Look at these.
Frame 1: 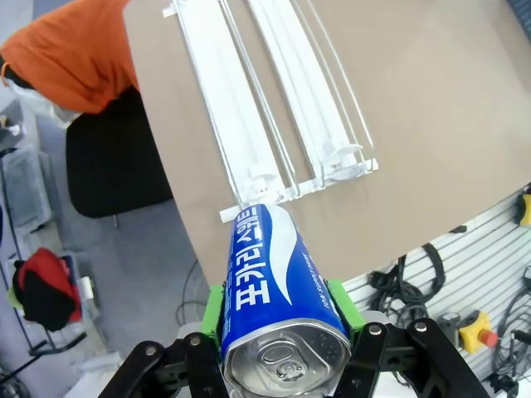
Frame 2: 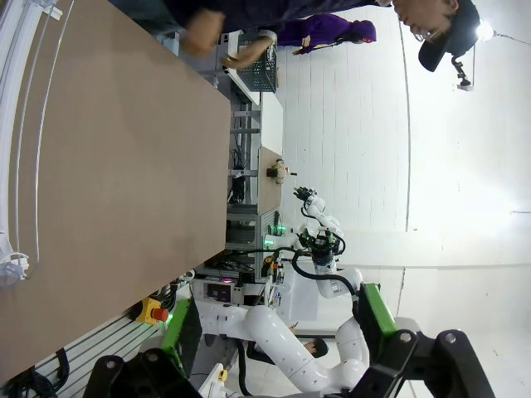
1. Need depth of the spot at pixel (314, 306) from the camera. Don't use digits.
one hundred six inches
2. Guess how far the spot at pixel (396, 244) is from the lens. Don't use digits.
one hundred sixty-six inches
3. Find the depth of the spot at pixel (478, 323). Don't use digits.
one hundred fifty-three inches
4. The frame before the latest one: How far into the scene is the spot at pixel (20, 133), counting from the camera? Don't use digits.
fifty inches
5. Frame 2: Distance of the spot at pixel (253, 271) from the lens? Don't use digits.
one hundred eleven inches
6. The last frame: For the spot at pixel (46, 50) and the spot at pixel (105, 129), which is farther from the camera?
the spot at pixel (105, 129)
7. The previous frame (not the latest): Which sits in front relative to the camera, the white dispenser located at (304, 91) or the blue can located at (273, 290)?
the blue can
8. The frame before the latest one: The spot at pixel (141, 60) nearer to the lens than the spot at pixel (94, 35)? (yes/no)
yes
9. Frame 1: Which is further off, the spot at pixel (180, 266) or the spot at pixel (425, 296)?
the spot at pixel (180, 266)
